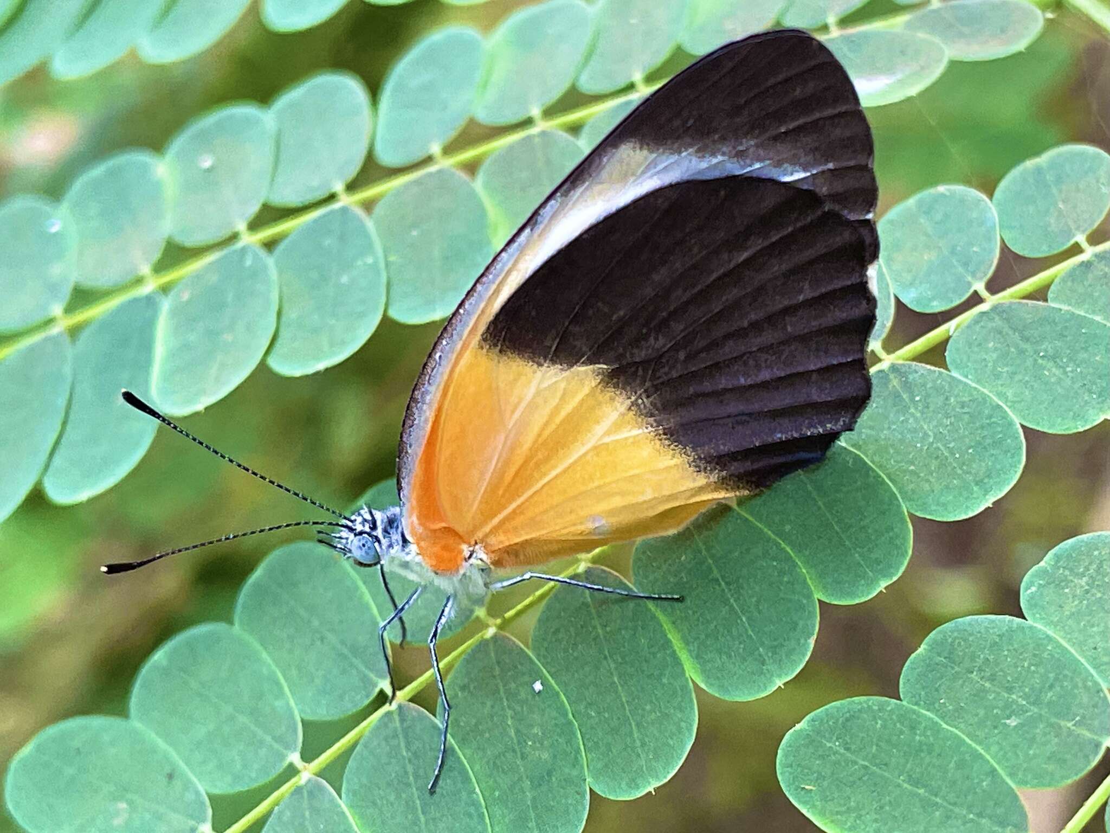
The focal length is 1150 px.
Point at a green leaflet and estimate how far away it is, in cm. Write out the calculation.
Position in the image: (618, 683)
Edges: (576, 576), (656, 785)
Size in the image = sqrt((656 - 576)**2 + (785 - 576)**2) = 224 px
True size ~ 1.0 cm
Distance from the camera = focal length * true size / size in the image = 1150 * 1.0 / 224 = 5.1 cm
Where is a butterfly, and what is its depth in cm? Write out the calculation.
Position in the image: (640, 341)
Edges: (380, 641), (857, 97)
Size in the image = sqrt((857 - 380)**2 + (641 - 97)**2) = 724 px
True size ~ 3.4 cm
Distance from the camera = focal length * true size / size in the image = 1150 * 3.4 / 724 = 5.4 cm
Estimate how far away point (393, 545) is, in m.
0.057
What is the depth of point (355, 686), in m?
0.057
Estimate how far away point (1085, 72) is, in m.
0.071
